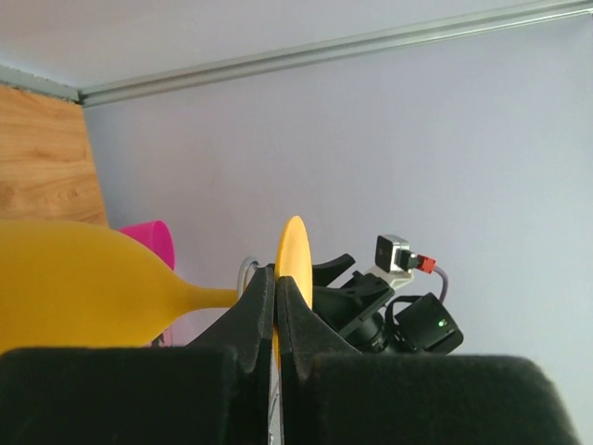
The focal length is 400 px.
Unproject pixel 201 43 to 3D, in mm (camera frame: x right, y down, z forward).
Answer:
(-147, -275, 608)

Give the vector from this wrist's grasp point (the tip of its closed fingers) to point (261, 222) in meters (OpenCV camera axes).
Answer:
(-0.062, -0.021, 0.647)

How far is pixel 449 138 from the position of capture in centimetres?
76.8

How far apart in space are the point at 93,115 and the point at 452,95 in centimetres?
68.4

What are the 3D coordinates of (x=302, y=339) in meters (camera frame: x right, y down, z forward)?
(0.001, 0.024, 0.081)

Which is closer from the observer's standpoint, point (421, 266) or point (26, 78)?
point (421, 266)

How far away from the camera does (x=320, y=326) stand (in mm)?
90

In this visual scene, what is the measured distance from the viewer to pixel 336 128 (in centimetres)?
76.5

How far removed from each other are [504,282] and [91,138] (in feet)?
2.835

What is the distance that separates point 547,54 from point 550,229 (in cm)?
32.3

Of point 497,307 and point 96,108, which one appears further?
point 497,307

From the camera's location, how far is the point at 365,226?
0.797 m

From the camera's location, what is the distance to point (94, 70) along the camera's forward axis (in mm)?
638

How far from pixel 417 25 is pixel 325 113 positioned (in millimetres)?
216

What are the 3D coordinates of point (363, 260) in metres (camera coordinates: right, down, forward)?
(0.133, 0.077, 0.806)

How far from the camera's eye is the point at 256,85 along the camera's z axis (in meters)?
0.750

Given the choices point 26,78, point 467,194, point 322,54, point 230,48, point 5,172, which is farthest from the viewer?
point 467,194

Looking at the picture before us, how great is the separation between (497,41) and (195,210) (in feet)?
2.111

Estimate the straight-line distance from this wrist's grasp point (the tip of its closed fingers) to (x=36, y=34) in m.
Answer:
0.494

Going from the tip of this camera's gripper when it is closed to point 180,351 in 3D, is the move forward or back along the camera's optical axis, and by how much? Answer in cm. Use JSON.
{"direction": "back", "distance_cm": 11.6}

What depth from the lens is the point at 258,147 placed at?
0.771 m

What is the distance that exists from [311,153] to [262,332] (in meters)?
0.706

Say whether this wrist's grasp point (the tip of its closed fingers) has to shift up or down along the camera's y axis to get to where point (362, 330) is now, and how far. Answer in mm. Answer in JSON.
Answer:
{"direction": "down", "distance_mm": 105}

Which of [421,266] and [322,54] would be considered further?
[322,54]

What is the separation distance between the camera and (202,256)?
0.807 meters

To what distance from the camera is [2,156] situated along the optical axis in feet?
1.563

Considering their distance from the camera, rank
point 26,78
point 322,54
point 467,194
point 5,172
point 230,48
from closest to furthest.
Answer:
point 5,172 → point 26,78 → point 230,48 → point 322,54 → point 467,194
